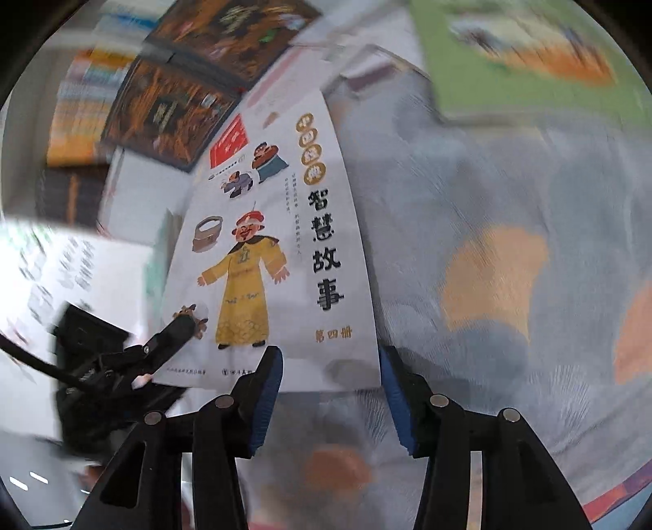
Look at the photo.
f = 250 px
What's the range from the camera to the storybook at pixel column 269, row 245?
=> 177 mm
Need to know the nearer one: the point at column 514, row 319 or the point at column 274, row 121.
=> The point at column 514, row 319
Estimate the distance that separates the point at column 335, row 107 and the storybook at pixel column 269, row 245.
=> 124 mm
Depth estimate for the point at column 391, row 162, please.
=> 131 mm
